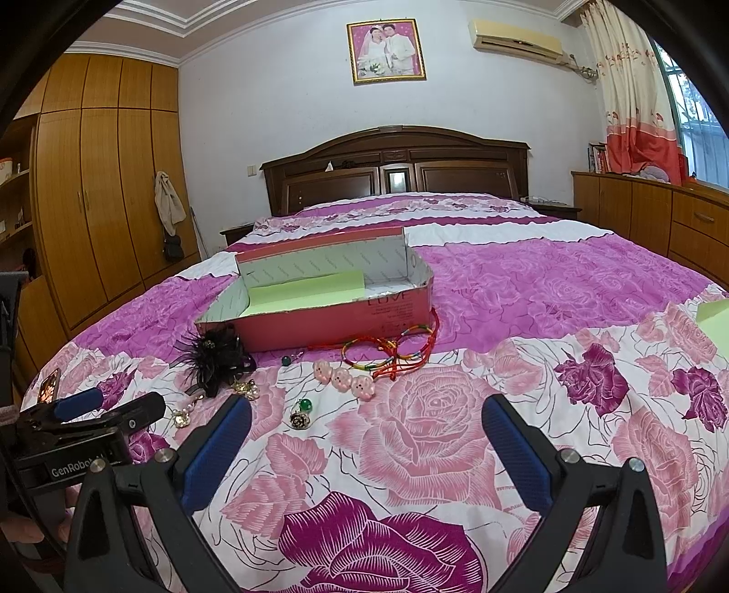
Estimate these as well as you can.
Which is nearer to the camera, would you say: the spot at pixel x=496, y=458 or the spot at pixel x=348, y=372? spot at pixel x=496, y=458
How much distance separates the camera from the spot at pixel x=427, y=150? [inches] 67.5
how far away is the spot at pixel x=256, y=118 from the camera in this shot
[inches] 67.5
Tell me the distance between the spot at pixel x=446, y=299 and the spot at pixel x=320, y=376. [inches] 7.2
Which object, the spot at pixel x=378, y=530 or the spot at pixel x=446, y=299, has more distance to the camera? spot at pixel x=446, y=299
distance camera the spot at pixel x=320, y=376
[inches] 9.6
